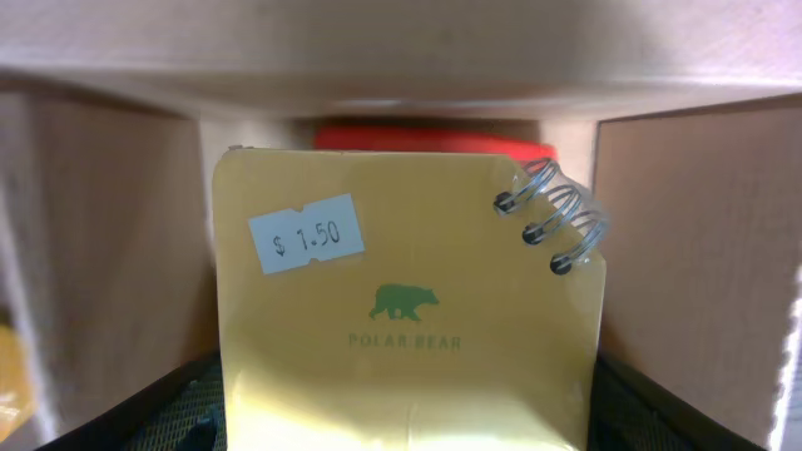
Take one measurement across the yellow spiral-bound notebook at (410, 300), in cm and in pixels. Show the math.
True size ≈ 7.6 cm
Endpoints: (219, 300), (600, 300)
Apparent size = 600 - 219 = 381 px
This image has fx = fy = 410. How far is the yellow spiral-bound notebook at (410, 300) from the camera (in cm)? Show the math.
Distance from the camera = focal length * true size / apparent size = 410 * 7.6 / 381 = 8.2 cm
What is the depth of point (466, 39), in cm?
8.5
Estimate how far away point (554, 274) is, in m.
0.081
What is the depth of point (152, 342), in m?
0.130
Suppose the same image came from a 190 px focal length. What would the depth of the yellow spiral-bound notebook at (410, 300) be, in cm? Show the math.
Distance from the camera = focal length * true size / apparent size = 190 * 7.6 / 381 = 3.8 cm
